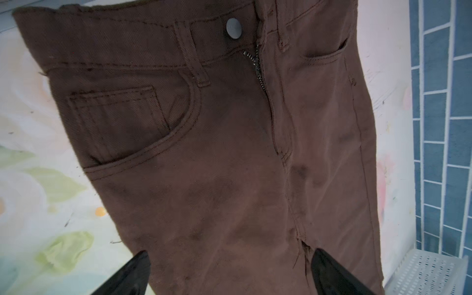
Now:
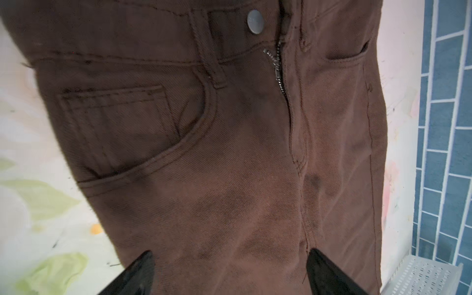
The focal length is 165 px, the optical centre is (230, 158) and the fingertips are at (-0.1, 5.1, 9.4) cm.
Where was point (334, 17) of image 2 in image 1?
[312, 19]
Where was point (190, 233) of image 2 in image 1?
[182, 216]
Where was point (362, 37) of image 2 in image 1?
[338, 36]
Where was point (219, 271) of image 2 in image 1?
[210, 252]
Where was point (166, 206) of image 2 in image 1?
[159, 191]
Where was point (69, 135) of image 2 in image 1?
[76, 129]
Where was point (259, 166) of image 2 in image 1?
[245, 156]
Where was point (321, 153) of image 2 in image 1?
[306, 144]
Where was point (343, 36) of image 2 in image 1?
[320, 36]
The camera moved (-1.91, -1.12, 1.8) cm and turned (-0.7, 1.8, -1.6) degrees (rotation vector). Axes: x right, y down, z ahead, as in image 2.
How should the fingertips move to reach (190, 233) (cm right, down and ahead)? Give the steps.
In image 1: (182, 216)
Lens distortion: small
With the camera's turn undone = (182, 216) rotated by (0.7, -1.8, 1.6) degrees = (175, 213)
Disparity in y = 213 − 233 = -20 px
Pixels from centre = 213 − 158 = 55 px
Depth = (focal length × move down − pixels from centre × move ahead) / disparity = (165 × (-1.12) − 55 × 1.8) / (-20) = (-184.8 − 99) / (-20) = -283.8 / (-20) = 14.2 cm
Right of the camera ≈ -3.4 cm
Down from the camera ≈ 6.0 cm
Offset = (right, down, depth) − fingertips = (-3.4, 6.0, 14.2) − (-0.1, 5.1, 9.4) = (-3.3, 0.9, 4.8) cm
Between the fingers? no
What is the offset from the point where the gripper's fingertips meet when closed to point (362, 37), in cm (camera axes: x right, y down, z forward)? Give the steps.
In image 1: (338, 36)
Lens distortion: small
With the camera's turn undone = (338, 36) rotated by (0.7, -1.8, 1.6) degrees = (335, 38)
Disparity in x = 335 − 362 = -27 px
Pixels from centre = 335 − 230 = 105 px
Depth = (focal length × move right − pixels from centre × move ahead) / disparity = (165 × (-1.91) − 105 × 1.8) / (-27) = (-315.15 − 189) / (-27) = -504.15 / (-27) = 18.7 cm
Right of the camera ≈ 14.9 cm
Down from the camera ≈ -12.8 cm
Offset = (right, down, depth) − fingertips = (14.9, -12.8, 18.7) − (-0.1, 5.1, 9.4) = (15.0, -17.9, 9.3) cm
Between the fingers? no
